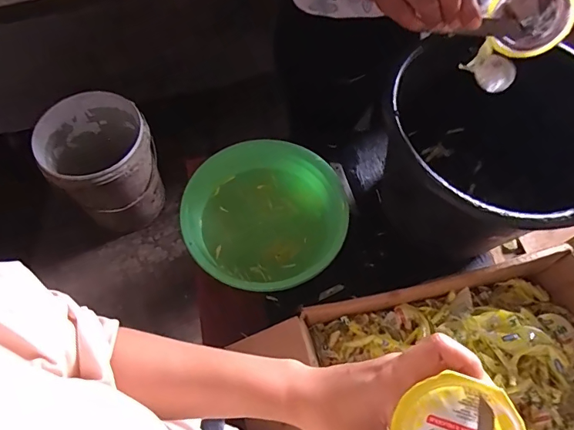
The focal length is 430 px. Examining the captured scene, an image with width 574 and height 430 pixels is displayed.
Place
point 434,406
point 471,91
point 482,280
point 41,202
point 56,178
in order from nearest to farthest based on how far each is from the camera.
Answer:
point 434,406 < point 482,280 < point 471,91 < point 56,178 < point 41,202

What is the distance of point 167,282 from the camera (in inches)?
52.27

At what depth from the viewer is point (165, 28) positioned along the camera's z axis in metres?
1.18

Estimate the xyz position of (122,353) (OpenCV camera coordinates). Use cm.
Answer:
(-13.1, 11.0, 33.3)

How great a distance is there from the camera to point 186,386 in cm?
31.2

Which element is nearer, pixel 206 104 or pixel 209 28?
pixel 209 28

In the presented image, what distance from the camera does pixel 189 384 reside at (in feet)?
1.02

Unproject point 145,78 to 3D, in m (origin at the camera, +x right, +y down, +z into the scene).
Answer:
(-0.456, -0.438, 1.348)

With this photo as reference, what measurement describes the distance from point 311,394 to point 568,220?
0.34m

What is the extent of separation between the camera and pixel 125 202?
1.22 meters

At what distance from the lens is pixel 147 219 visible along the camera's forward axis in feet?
4.53

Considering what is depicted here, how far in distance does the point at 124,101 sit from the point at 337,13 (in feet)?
2.65

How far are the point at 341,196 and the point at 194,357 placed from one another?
36.3 centimetres

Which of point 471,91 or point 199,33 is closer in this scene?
point 471,91

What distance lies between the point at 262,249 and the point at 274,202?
0.253ft

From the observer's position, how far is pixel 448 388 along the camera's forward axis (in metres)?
0.25

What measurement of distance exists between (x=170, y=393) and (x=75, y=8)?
1.10 meters

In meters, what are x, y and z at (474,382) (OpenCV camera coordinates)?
(0.107, 0.096, 0.252)

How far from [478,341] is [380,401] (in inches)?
11.35

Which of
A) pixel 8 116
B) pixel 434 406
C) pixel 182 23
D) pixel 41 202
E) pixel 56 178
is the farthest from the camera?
pixel 8 116

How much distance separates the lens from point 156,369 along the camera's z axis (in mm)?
323

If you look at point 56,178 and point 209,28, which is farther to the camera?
point 209,28

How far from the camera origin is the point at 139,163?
1157 mm
